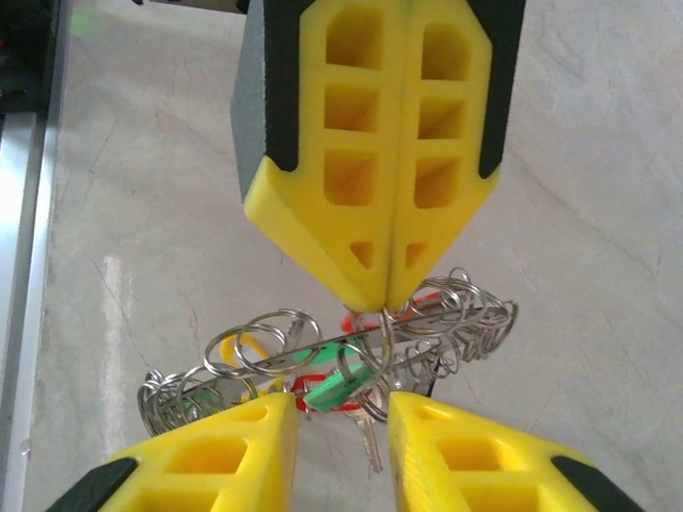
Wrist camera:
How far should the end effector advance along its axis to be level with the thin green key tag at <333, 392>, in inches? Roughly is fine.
Approx. 1 in
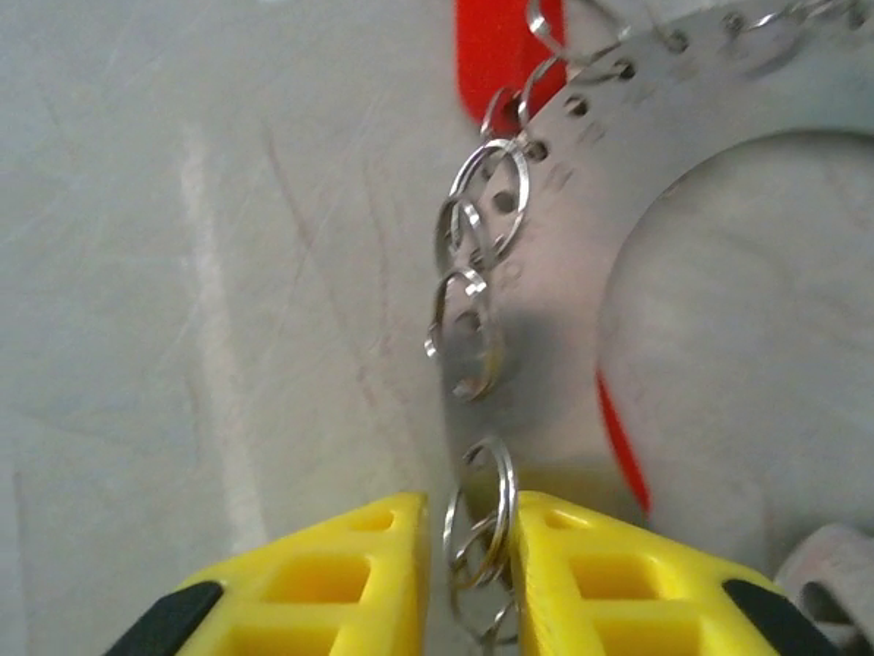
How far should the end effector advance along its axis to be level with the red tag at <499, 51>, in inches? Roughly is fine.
Approx. 2 in
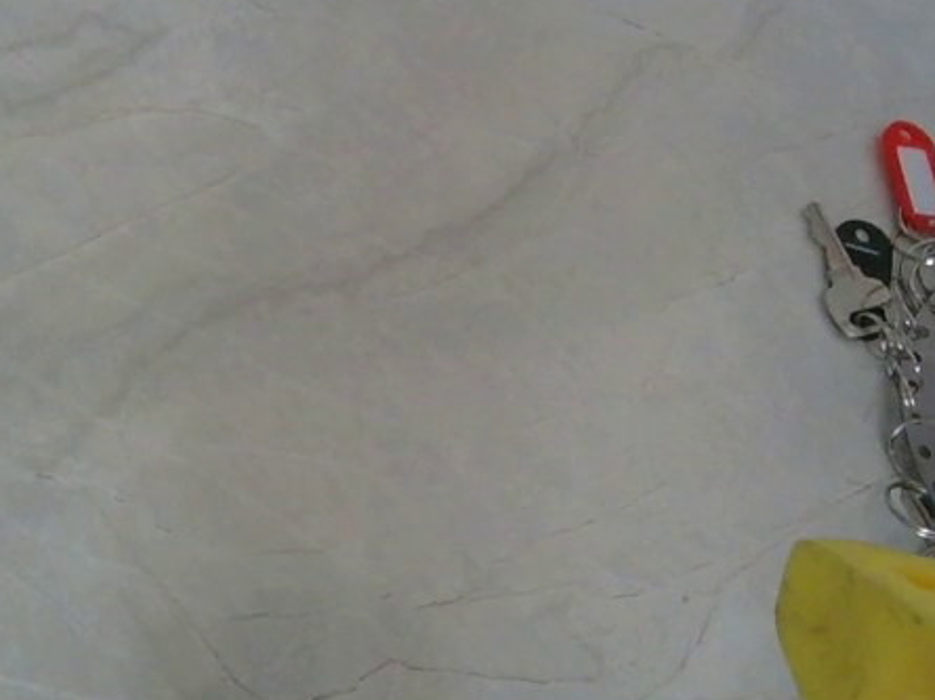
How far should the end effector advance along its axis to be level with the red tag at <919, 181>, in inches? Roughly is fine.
Approx. 9 in
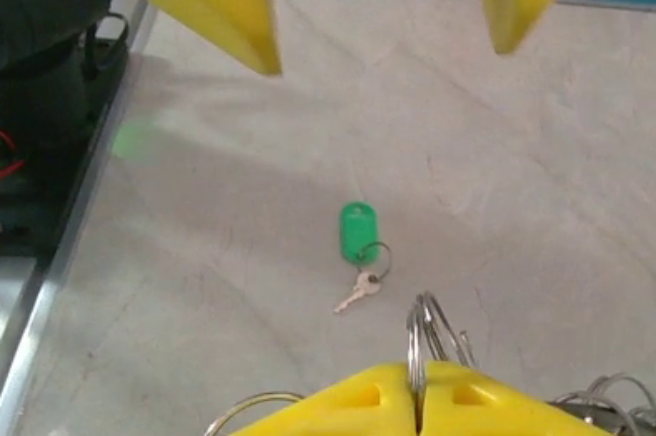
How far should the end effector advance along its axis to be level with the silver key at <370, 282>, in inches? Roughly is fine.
Approx. 9 in
